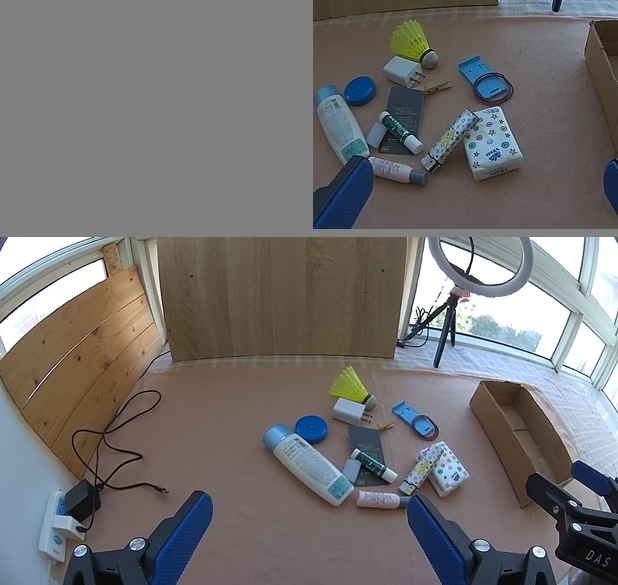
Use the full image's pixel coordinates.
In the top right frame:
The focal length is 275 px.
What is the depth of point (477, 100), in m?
0.361
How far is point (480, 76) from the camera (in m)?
0.380
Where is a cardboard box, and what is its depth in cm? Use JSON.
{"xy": [602, 91], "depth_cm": 33.1}
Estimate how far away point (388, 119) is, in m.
0.320
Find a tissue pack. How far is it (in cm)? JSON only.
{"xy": [493, 143], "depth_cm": 28.2}
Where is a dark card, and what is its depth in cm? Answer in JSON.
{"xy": [404, 113], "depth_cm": 34.2}
